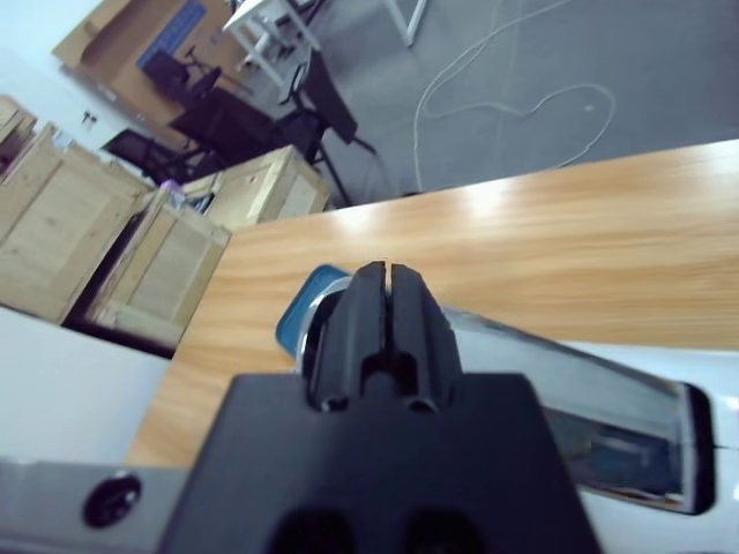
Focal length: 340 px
Tell me how far into the scene the spot at (364, 150) sits, measured from the camera.
a) 108.2 cm
b) 25.2 cm
c) 224.4 cm
d) 52.2 cm
Answer:
c
Estimate how far from the lens the spot at (77, 254) is.
a) 170.4 cm
b) 85.0 cm
Answer:
b
Would the spot at (198, 30) be more than 800 cm from the camera in this shot?
a) Yes
b) No
Answer:
b
Which is at less depth: the spot at (50, 412) or the spot at (443, 223)?
a) the spot at (50, 412)
b) the spot at (443, 223)
Answer:
b
depth from camera for the spot at (682, 261)
a) 83.1 cm
b) 128.4 cm
c) 34.7 cm
d) 53.7 cm
Answer:
c
What's the depth of the spot at (554, 65) in this frame?
a) 168.3 cm
b) 287.9 cm
Answer:
a
